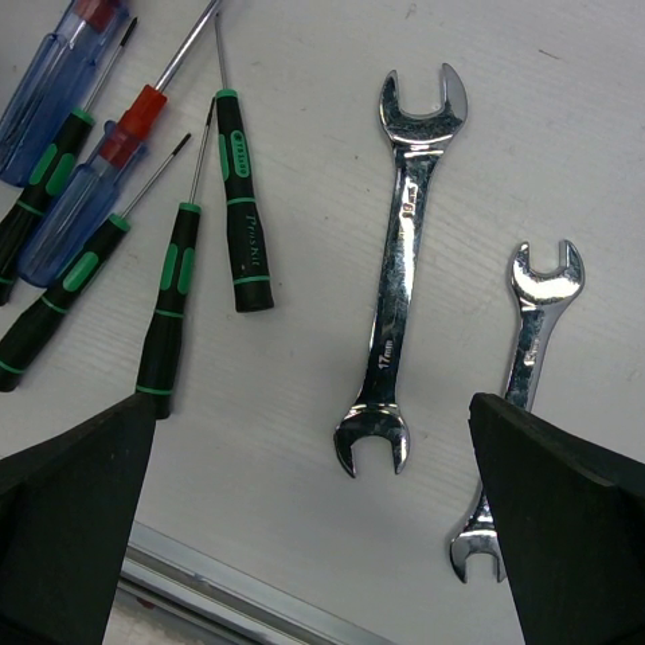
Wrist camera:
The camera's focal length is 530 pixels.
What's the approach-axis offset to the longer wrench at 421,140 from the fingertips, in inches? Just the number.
5.2
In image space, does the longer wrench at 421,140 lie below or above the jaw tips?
above
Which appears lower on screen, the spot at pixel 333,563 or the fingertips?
the spot at pixel 333,563
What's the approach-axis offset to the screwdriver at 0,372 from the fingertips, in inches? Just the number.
2.4
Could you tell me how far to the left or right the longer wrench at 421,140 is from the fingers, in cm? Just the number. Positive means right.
+4.9
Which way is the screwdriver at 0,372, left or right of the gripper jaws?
left
